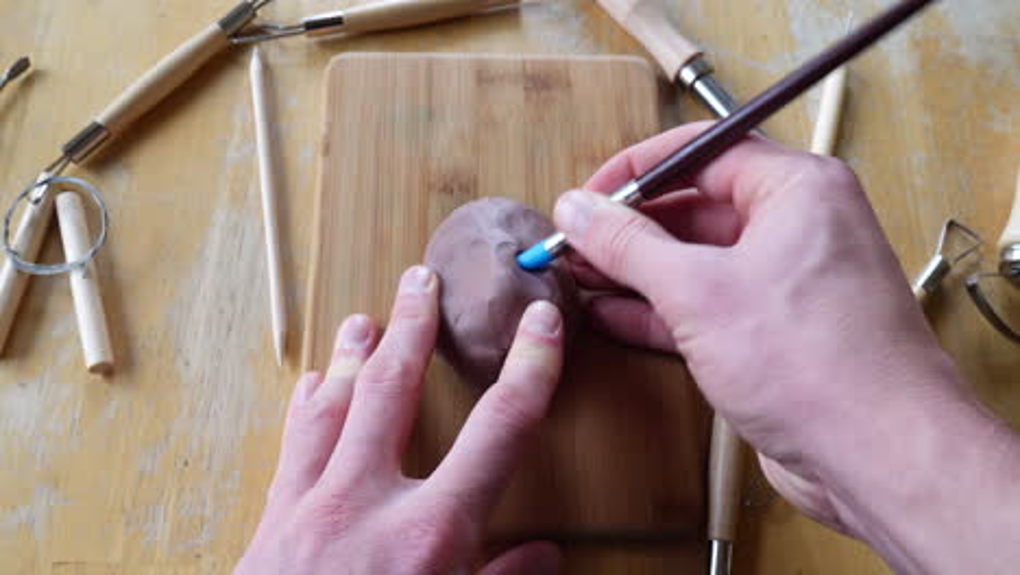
- Width across the lump of clay @ (491, 284), please. In cm, please. Roughly is fine. Leave out the unit.
= 6
- From end to end, how long is the light wooden handle @ (83, 286) (cm)? Roughly is fine. Leave out the unit.
= 8
- the depth at the lump of clay @ (491, 284) (cm)? Roughly is fine. Leave out the unit.
= 43
- width of the light wooden handle @ (83, 286) (cm)? Roughly is fine. Leave out the unit.
= 1
